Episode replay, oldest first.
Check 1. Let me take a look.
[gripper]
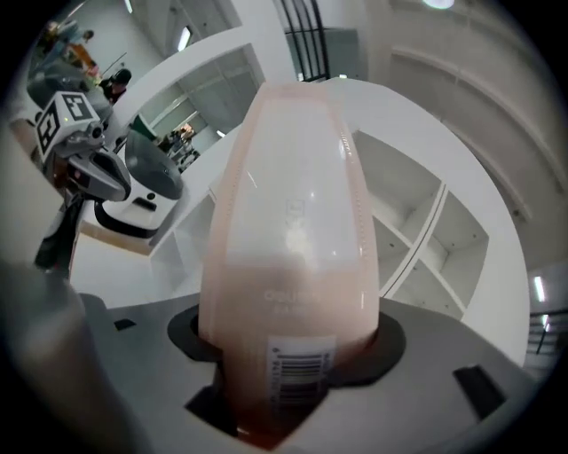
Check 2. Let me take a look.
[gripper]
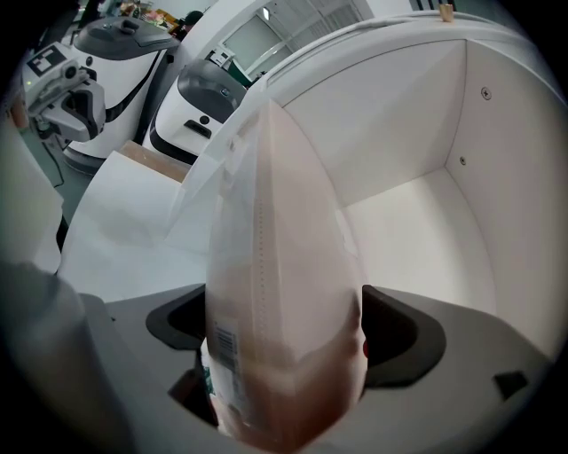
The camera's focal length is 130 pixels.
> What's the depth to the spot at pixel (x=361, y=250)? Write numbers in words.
two hundred twenty-five millimetres
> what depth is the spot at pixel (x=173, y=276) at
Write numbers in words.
four hundred seven millimetres
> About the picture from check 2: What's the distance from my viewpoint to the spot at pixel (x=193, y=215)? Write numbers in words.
two hundred sixty-six millimetres
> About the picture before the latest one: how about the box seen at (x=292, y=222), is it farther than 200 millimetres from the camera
no
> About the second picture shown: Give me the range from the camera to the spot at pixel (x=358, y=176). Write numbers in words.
one hundred ninety-three millimetres
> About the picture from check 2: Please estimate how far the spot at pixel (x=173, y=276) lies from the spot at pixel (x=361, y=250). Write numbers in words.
six hundred twelve millimetres
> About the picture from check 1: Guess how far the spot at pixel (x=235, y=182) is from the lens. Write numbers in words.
seventy-eight millimetres
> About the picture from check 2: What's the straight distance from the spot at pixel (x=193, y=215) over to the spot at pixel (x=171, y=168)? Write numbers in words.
seven hundred seventeen millimetres
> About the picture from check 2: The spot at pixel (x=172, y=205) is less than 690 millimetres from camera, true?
yes
